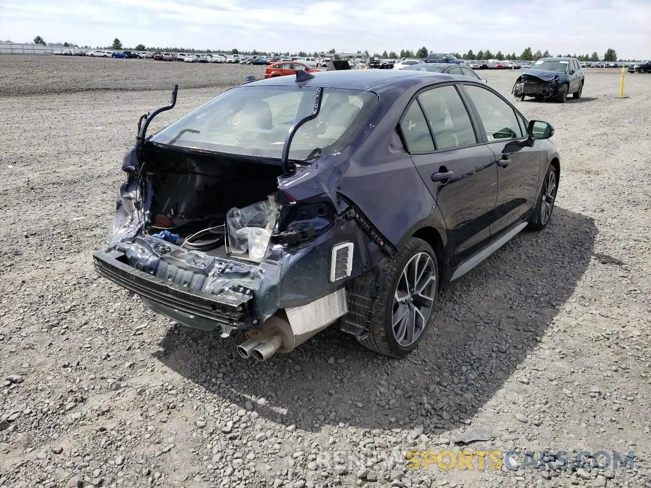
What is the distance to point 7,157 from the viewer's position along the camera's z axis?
852cm

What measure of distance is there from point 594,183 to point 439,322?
529 centimetres

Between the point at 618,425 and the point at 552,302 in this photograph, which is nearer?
the point at 618,425

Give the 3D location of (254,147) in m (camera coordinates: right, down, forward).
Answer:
(-0.45, -0.61, 3.22)

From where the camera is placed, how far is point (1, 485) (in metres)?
2.39

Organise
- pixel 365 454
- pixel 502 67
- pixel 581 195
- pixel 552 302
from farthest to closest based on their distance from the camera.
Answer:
pixel 502 67 > pixel 581 195 > pixel 552 302 > pixel 365 454

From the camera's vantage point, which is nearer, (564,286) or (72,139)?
(564,286)

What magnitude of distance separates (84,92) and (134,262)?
64.2ft

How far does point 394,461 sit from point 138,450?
1.31 meters

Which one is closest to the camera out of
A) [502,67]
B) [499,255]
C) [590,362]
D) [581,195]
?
[590,362]

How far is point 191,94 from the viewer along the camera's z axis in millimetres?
20703

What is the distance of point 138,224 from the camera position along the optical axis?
137 inches

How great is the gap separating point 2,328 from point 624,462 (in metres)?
4.02

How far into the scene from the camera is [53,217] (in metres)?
5.75

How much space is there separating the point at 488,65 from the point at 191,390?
68049 millimetres

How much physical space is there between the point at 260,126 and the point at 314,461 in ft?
7.26

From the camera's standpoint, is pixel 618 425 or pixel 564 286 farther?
pixel 564 286

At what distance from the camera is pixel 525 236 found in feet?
18.3

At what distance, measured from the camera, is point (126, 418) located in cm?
283

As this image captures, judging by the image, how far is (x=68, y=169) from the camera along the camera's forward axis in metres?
7.89

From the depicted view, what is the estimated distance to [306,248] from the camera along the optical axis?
2623 mm

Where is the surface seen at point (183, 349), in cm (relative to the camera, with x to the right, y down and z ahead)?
(-97, 73, 347)

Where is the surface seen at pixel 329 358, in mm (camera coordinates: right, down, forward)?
(28, 765, 3361)
